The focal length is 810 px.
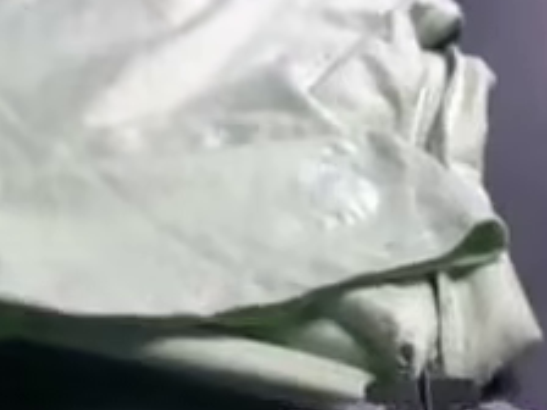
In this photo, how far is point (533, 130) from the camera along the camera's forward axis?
1.186 feet

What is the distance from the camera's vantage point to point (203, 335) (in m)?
0.252

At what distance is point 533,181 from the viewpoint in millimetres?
329

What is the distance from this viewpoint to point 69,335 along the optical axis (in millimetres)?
232

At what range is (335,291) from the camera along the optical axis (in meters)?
0.251

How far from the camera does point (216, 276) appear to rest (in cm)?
25.1

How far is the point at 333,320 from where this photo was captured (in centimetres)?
25.3

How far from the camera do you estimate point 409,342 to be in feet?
0.793

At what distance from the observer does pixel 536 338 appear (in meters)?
0.248
